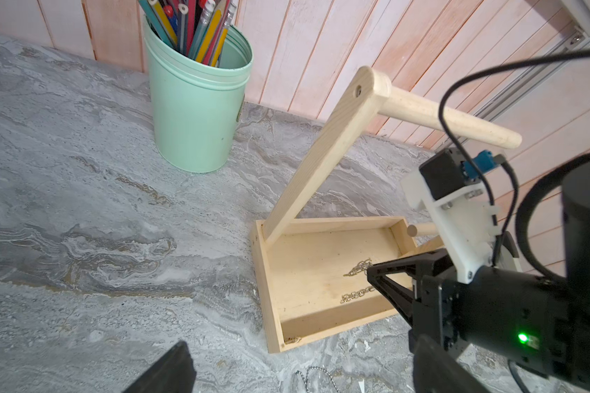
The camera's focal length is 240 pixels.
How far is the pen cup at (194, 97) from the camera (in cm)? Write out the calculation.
True size ≈ 10.3 cm
Edges: (151, 94), (243, 101)
Size in the image = √((243 - 151)² + (101 - 94)²) = 92 px
Distance from the camera = focal length × true size / size in the image = 240 × 10.3 / 92 = 26.9 cm
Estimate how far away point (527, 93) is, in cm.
60.4
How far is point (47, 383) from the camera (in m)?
0.195
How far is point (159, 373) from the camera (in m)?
0.075
